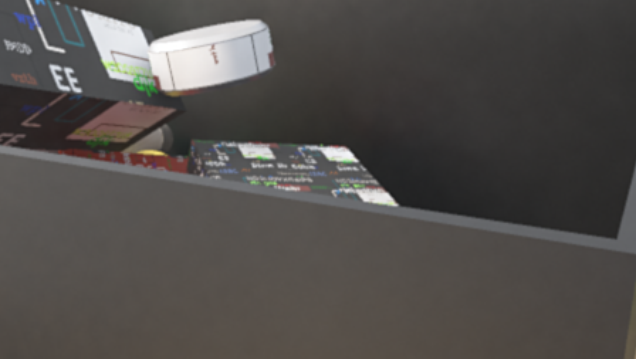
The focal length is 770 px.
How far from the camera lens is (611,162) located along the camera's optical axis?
1.938 feet

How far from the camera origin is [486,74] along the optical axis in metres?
0.601

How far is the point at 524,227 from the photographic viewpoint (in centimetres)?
20.5

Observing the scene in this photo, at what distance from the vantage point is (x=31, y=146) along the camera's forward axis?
493 millimetres

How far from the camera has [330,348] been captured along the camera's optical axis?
0.245 meters

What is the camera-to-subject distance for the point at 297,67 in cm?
66.5

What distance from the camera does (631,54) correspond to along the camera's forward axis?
555mm

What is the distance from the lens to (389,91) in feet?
2.098

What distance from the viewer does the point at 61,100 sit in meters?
0.445

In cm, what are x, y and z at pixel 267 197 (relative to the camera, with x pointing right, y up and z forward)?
(-1.5, -0.6, 23.1)
